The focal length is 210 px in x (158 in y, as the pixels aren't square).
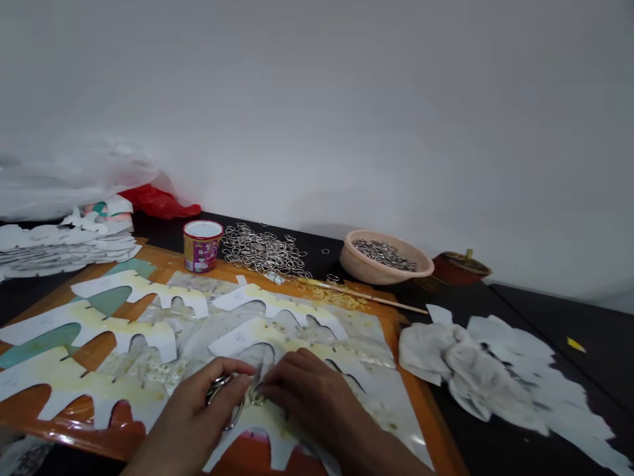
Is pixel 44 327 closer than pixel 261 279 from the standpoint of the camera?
Yes

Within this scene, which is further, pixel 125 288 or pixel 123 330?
pixel 125 288

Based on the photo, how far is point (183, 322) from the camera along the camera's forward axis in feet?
0.92

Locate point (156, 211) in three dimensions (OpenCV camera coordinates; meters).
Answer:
(-0.405, -0.094, 0.440)

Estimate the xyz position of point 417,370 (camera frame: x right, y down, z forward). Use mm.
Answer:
(142, 272, 400)

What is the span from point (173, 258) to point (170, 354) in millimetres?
245

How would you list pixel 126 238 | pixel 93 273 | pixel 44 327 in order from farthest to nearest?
1. pixel 126 238
2. pixel 93 273
3. pixel 44 327

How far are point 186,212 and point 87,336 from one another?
0.41m

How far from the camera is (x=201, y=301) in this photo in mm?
322

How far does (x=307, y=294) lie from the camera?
0.45 m

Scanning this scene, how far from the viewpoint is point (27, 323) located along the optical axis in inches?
6.77

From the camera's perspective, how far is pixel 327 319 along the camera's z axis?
0.41 metres

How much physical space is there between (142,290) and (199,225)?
186mm

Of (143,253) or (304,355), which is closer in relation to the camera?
(304,355)

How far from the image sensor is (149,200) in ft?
1.39

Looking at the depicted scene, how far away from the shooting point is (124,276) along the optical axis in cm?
29.2

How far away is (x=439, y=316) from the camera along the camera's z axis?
1.778ft

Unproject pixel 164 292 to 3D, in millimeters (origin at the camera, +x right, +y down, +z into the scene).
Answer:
(-260, 130, 304)

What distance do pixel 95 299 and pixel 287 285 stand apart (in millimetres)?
357

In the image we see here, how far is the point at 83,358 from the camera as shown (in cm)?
18.5

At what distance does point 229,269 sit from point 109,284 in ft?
0.75

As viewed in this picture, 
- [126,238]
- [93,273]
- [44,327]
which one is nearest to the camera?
[44,327]

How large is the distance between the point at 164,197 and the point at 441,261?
706mm
